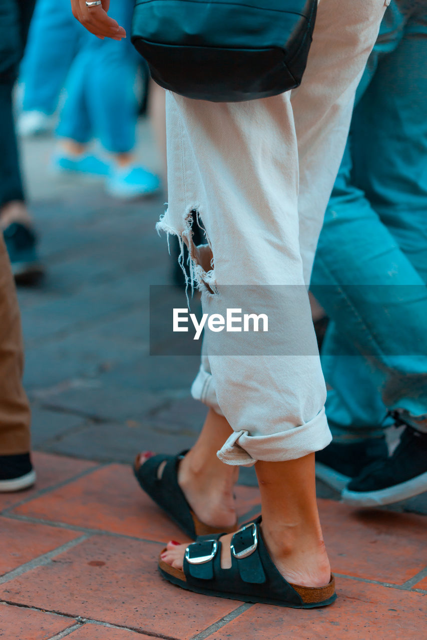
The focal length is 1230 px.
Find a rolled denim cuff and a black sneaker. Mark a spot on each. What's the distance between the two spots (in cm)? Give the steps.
Rolled denim cuff: pixel (277, 443), depth ≈ 144.3 cm
Black sneaker: pixel (348, 460), depth ≈ 191.2 cm
Offset across the image ≈ 15.3 cm
Depth offset = 191.2 - 144.3 = 46.9 cm
Distance = sqrt(offset across the image^2 + depth offset^2) = sqrt(15.3^2 + 46.9^2) = 49.3 cm
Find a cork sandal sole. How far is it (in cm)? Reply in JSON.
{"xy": [303, 592], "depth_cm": 150.8}
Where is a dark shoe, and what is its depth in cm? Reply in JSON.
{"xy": [243, 573], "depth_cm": 152.6}
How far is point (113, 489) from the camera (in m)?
1.913
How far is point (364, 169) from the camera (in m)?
1.789
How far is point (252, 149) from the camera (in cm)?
142.0
